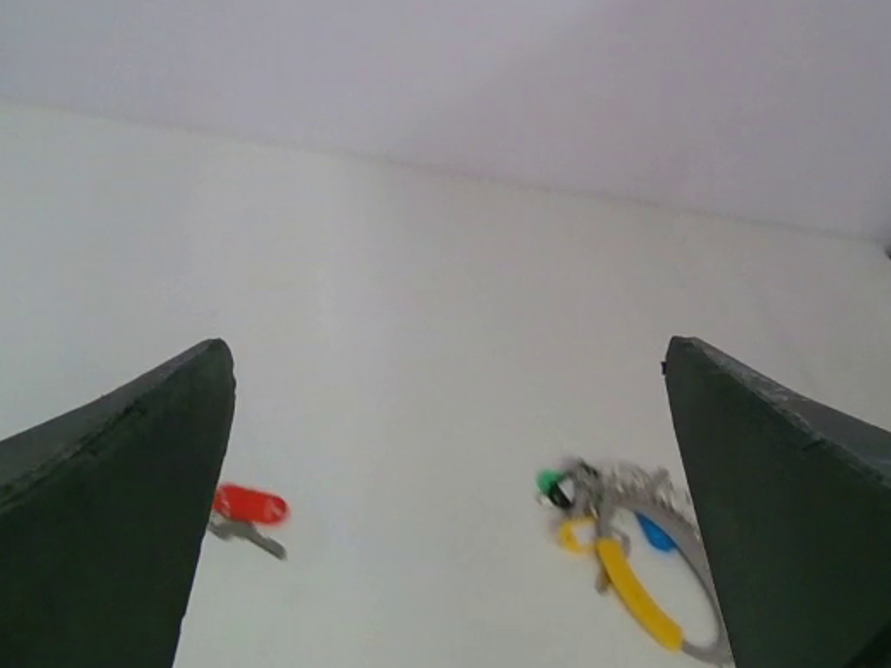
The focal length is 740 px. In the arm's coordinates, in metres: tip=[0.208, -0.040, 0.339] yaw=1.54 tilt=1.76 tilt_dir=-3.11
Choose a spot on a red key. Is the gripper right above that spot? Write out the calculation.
Red key: pixel (249, 506)
Spot straight below the gripper: below the image
Offset right in the image ≈ -0.041 m
Offset up in the image ≈ 0.159 m
Image right, in the arm's axes = (cos(yaw), sin(yaw)) = (cos(1.54), sin(1.54)) = (0.031, 1.000)
Image up, in the arm's axes = (-sin(yaw), cos(yaw)) = (-1.000, 0.031)
Move = offset right × image right + offset up × image up = -0.041 × (0.031, 1.000) + 0.159 × (-1.000, 0.031) = (-0.160, -0.036) m
New position = tip + move = (0.208, -0.040) + (-0.160, -0.036) = (0.048, -0.076) m
Length of the move = √((-0.160)² + (-0.036)²) = 0.164 m
Lined up (within 0.02 m)? 0.164 ≥ 0.02, so no
